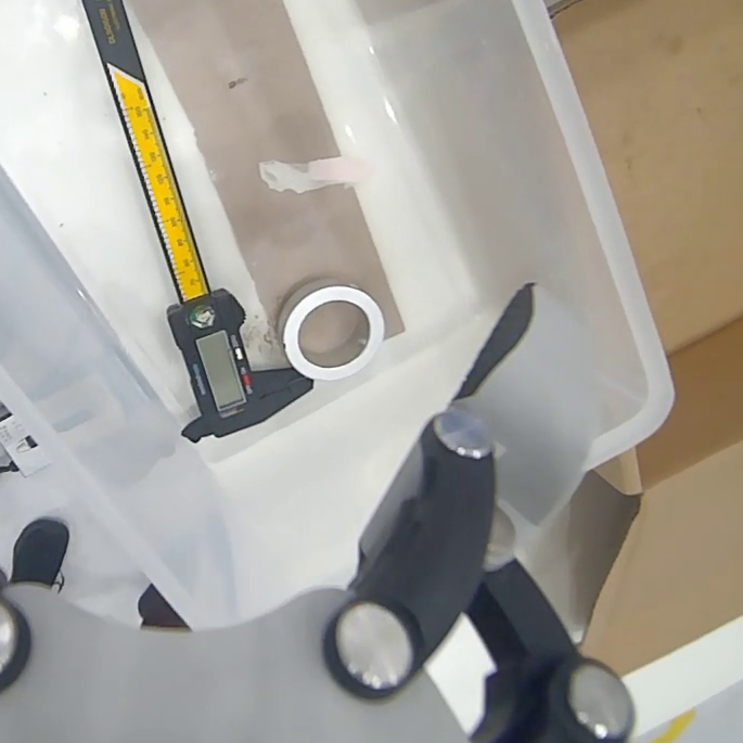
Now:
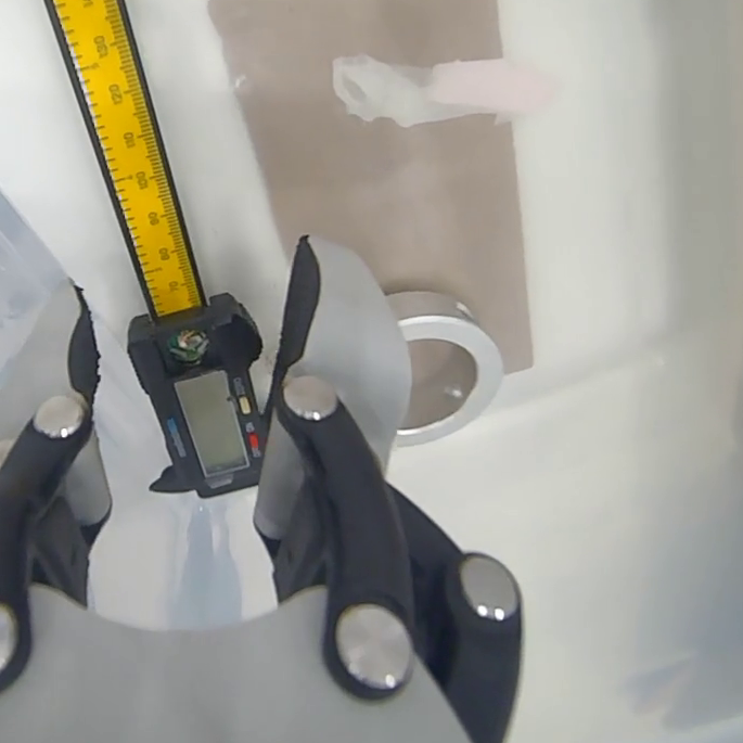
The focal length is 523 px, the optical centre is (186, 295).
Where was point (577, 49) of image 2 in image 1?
[377, 149]
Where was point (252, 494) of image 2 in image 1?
[244, 445]
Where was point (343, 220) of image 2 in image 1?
[276, 245]
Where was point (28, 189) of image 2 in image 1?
[105, 237]
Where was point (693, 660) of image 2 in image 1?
hidden
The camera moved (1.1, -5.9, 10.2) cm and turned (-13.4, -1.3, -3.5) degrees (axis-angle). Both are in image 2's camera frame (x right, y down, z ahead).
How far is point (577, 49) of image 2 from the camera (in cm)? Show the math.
In image 1: (377, 149)
Lens distortion: too large to triangulate
Depth: about 11.1 cm
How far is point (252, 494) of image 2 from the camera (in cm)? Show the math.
In image 1: (244, 445)
Lens distortion: small
With the camera's turn undone = (244, 445) rotated by (13.4, 1.3, 3.5) degrees = (248, 323)
Shift in y = 323 - 494 = -171 px
Pixels from centre = 323 - 295 = 28 px
Depth = (focal length * move down - pixels from centre * move ahead) / shift = (523 * (-5.9) - 28 * 10.2) / (-171) = (-3085.7 - 285.6) / (-171) = -3371.3 / (-171) = 19.7 cm
